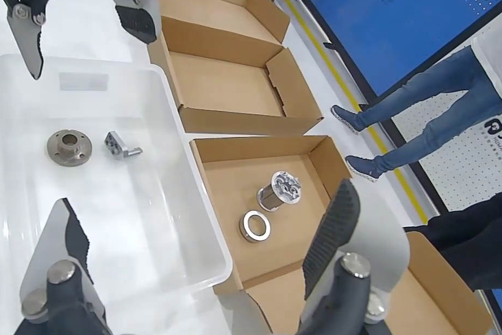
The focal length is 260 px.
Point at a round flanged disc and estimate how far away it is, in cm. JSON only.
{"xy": [69, 148], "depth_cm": 33.8}
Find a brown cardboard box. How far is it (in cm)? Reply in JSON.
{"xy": [233, 78], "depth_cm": 57.5}
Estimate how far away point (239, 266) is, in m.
0.38
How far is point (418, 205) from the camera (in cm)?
168.9
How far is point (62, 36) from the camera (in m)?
0.43
